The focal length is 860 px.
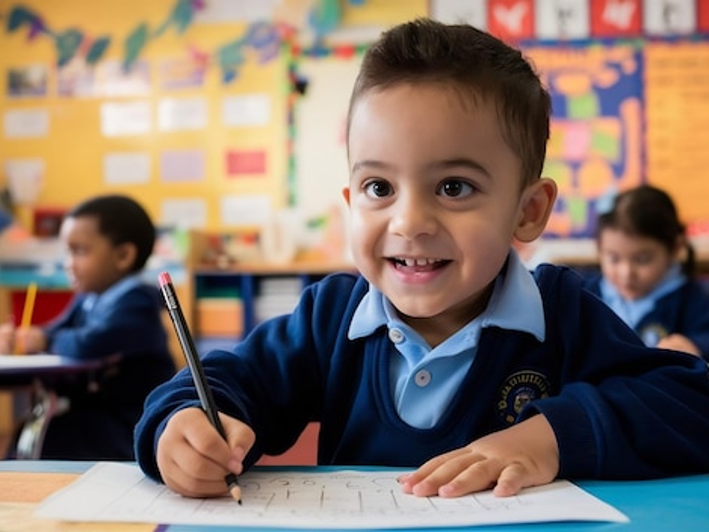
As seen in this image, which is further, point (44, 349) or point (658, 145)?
point (658, 145)

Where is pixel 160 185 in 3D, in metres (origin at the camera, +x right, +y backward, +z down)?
(-1.02, -4.54, -0.43)

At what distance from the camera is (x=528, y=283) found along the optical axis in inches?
34.2

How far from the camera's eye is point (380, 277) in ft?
2.72

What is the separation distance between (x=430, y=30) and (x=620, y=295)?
71.0 inches

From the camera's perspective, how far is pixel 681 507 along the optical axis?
1.85 feet

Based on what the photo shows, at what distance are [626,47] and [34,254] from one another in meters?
3.01

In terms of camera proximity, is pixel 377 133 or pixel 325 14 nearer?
pixel 377 133

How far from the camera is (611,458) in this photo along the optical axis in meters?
0.68

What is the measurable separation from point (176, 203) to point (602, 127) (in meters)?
2.19

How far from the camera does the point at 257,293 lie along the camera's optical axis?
4045 mm

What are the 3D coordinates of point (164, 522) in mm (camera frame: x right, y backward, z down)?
(-119, -538, 160)

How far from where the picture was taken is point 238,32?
448 cm

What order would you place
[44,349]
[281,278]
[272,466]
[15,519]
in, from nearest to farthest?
[15,519]
[272,466]
[44,349]
[281,278]

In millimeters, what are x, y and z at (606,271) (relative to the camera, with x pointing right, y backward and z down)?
(731, -2493, 15)

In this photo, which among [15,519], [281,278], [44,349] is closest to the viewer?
[15,519]

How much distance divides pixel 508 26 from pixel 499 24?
0.05m

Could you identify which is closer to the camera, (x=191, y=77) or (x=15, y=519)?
(x=15, y=519)

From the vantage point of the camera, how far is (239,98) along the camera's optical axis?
4.47 meters

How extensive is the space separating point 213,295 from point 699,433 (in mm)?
3476

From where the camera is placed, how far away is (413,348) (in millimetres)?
851

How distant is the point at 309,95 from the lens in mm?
4366

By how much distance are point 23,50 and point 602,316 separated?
444 cm
